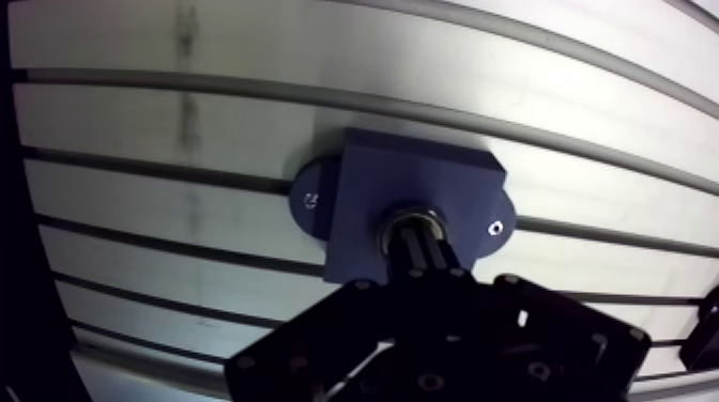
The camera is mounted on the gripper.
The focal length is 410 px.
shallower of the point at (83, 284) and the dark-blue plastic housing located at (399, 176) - the dark-blue plastic housing located at (399, 176)
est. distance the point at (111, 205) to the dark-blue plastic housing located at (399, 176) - 17 cm
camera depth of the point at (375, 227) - 19 cm
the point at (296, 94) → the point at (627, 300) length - 27 cm
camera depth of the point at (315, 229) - 21 cm
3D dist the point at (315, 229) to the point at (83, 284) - 19 cm
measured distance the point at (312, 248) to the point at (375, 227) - 5 cm
